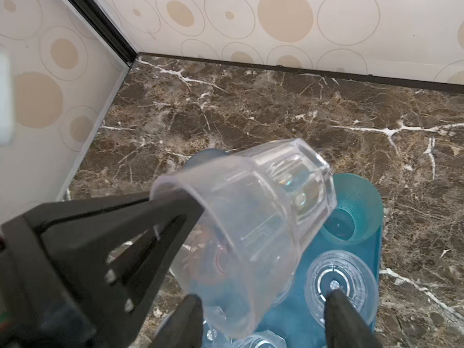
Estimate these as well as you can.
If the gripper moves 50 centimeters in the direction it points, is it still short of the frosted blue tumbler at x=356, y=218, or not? No.
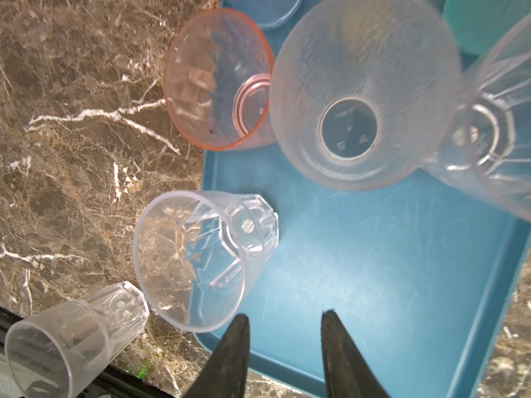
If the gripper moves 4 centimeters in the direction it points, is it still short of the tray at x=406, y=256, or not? Yes.
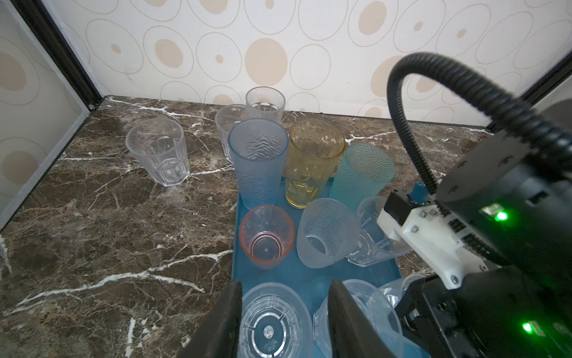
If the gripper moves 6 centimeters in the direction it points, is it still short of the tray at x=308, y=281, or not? Yes.
